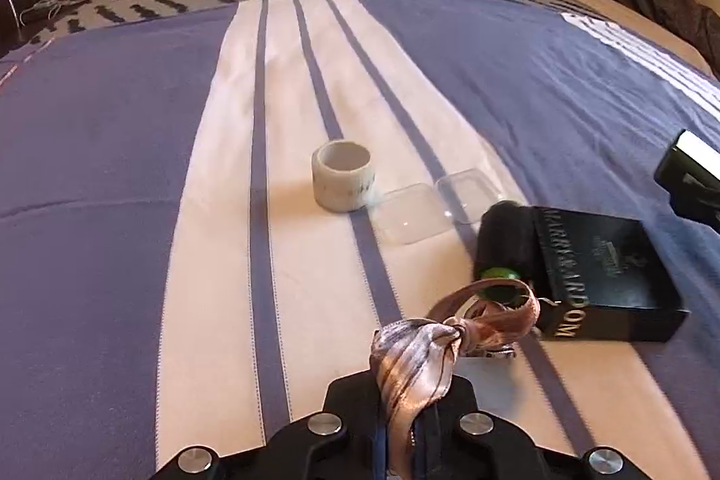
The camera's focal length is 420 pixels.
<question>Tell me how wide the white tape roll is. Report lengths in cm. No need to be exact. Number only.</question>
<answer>3</answer>
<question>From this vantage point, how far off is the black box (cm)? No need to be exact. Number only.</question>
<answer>17</answer>
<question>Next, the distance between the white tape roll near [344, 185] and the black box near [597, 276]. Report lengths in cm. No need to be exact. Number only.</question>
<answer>13</answer>
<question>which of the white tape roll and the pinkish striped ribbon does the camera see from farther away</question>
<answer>white tape roll</answer>
